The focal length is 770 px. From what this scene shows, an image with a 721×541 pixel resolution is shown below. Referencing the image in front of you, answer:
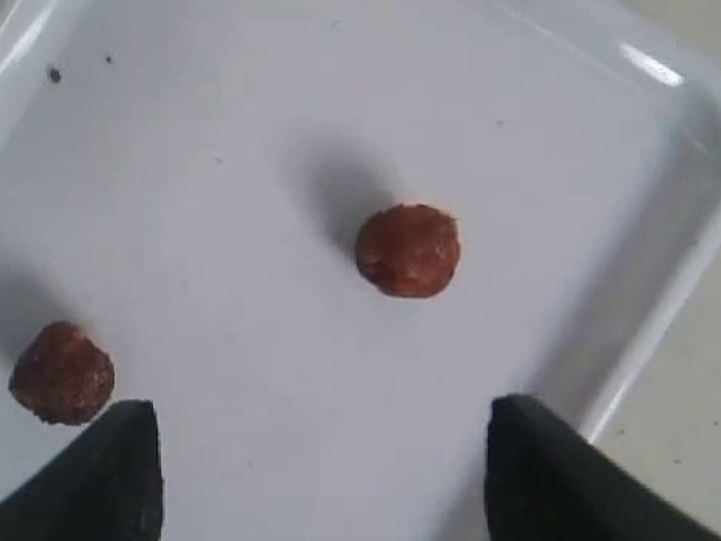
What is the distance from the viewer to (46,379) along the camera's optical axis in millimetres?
190

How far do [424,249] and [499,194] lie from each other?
0.037 m

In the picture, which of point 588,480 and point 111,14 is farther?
point 111,14

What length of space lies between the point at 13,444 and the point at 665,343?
182mm

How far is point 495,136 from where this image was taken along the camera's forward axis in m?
0.215

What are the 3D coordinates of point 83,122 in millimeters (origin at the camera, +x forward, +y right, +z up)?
(208, -76, 41)

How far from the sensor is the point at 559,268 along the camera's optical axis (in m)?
0.218

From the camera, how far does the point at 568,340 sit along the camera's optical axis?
0.218m

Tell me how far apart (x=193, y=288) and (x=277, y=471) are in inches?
2.20

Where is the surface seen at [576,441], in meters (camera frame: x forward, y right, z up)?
(0.103, 0.028, -0.022)

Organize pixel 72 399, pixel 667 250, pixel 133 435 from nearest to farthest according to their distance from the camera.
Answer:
1. pixel 133 435
2. pixel 72 399
3. pixel 667 250

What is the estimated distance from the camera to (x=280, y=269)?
213 millimetres

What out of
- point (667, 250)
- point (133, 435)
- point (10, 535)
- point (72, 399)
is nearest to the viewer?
point (10, 535)

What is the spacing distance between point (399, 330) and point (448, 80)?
0.071m

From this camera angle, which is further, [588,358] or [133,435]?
[588,358]

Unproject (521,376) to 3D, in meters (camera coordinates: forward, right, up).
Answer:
(0.218, 0.044, -0.029)

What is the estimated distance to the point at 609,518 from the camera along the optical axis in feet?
0.276

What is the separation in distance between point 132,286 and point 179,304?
0.045 ft

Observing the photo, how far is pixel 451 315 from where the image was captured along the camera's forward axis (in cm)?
21.7

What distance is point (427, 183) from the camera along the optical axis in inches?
8.44

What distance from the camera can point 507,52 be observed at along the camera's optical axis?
214 mm

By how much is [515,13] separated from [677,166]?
61mm

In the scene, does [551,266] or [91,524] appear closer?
[91,524]
